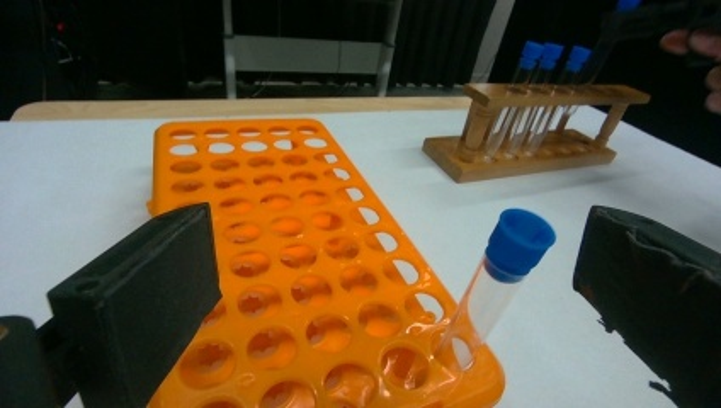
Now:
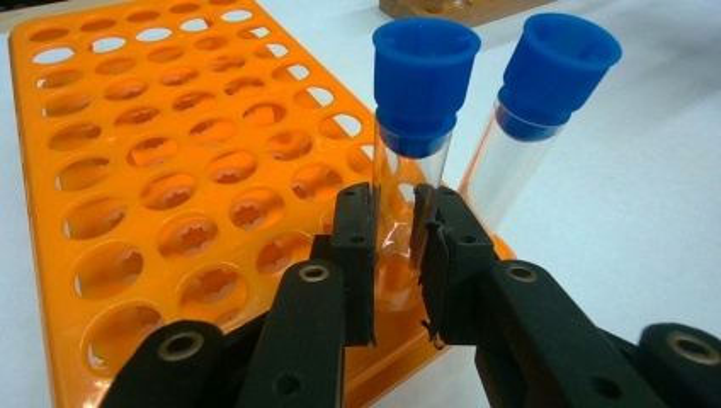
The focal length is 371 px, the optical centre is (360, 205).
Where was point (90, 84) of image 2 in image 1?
[205, 174]
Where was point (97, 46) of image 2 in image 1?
[213, 148]
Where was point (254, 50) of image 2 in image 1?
[324, 171]
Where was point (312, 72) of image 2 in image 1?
[365, 196]
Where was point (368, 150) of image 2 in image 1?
[398, 265]
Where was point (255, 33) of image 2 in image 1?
[327, 158]
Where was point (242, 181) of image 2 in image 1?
[301, 267]
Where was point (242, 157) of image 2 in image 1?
[302, 249]
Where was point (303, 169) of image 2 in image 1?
[349, 268]
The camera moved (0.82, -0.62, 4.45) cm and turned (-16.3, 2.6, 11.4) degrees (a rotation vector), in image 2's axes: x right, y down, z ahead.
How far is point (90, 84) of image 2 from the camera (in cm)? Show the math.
Match in image 1: (205, 174)
Lens distortion: small
Corrected for the turn = (205, 174) rotated by (16.3, -2.6, -11.4) degrees = (161, 98)
Parallax in x = 161 - 90 = 71 px
Pixels from centre = 161 - 360 = -199 px
Depth = (focal length * move right - pixels from centre * move ahead) / parallax = (371 * 0.82 - (-199) * 4.45) / 71 = (304.22 - (-885.55)) / 71 = 1189.77 / 71 = 16.8 cm
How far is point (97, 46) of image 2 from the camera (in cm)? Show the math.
Match in image 1: (213, 148)
Lens distortion: small
Corrected for the turn = (213, 148) rotated by (16.3, -2.6, -11.4) degrees = (160, 67)
Parallax in x = 160 - 97 = 63 px
Pixels from centre = 160 - 360 = -200 px
Depth = (focal length * move right - pixels from centre * move ahead) / parallax = (371 * 0.82 - (-200) * 4.45) / 63 = (304.22 - (-890)) / 63 = 1194.22 / 63 = 19.0 cm
